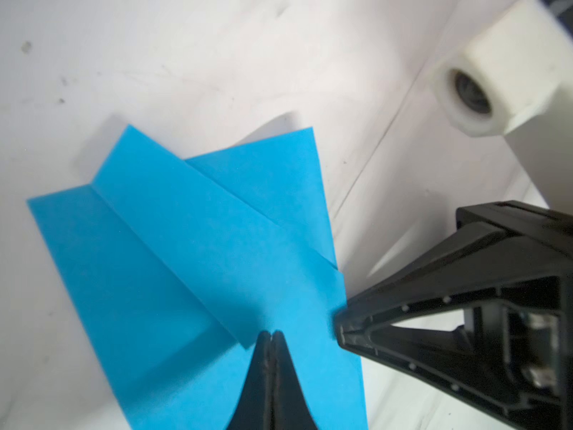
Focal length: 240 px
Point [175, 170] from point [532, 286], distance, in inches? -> 4.9 inches
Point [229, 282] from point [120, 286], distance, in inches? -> 1.5 inches
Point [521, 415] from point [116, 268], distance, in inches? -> 6.1 inches
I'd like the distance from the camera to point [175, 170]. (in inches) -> 3.1 inches
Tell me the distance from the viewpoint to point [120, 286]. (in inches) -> 3.1 inches
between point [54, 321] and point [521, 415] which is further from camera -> Point [521, 415]
